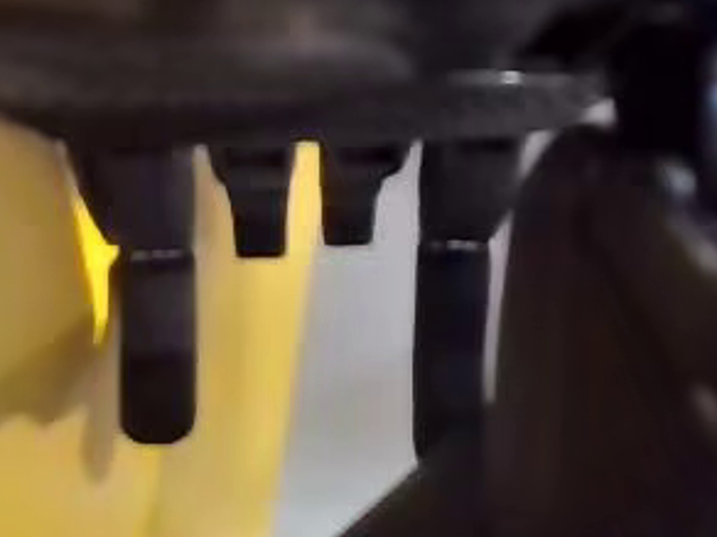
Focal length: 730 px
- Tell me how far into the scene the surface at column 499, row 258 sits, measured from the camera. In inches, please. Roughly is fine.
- Maybe 6 inches.
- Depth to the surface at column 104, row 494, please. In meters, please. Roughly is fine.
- The surface at column 104, row 494 sits about 0.15 meters away.
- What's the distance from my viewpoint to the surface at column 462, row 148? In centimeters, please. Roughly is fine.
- Its depth is about 12 centimeters.
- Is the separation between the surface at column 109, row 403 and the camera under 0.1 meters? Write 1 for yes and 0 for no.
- 0
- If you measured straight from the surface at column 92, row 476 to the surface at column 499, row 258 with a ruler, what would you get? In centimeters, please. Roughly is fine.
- I get 9 centimeters.
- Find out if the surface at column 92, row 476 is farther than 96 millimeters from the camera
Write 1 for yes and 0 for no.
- 1
